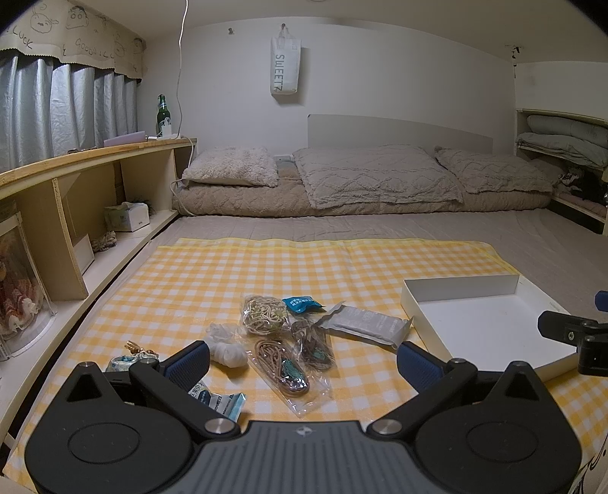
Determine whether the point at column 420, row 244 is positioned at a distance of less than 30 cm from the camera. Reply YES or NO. NO.
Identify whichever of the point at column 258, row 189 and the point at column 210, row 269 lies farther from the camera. The point at column 258, row 189.
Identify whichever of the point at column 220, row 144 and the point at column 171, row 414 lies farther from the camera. The point at column 220, row 144.
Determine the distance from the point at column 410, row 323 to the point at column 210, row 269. 45.6 cm.
